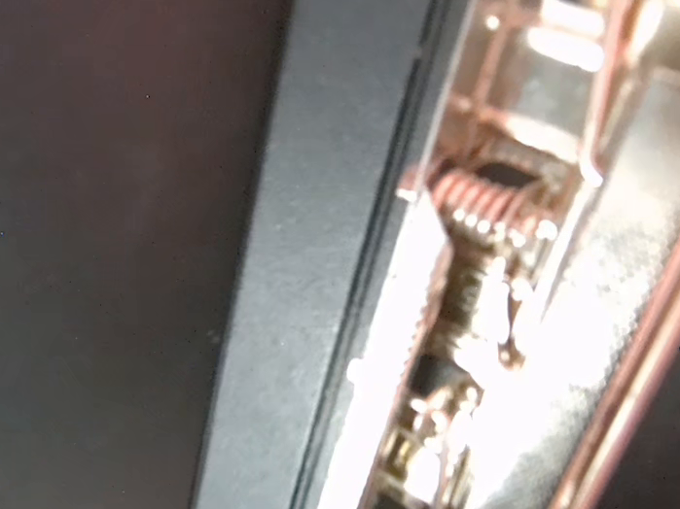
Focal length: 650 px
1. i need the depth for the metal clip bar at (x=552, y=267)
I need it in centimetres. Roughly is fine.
About 7 cm
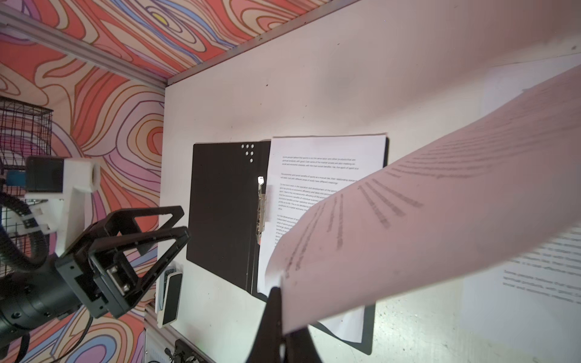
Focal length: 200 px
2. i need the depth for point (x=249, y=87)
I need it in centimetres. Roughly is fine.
About 47 cm
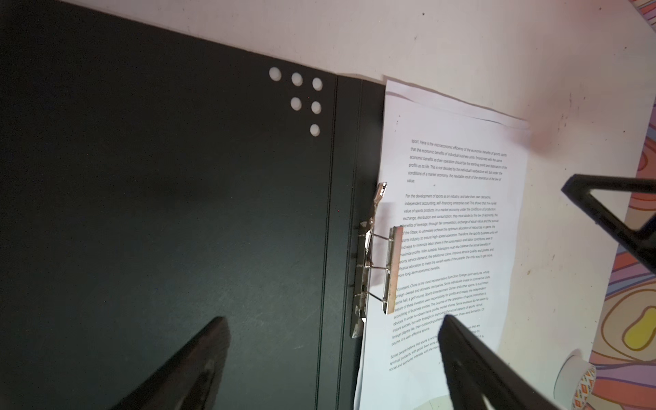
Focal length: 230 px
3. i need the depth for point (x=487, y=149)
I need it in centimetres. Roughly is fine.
About 25 cm
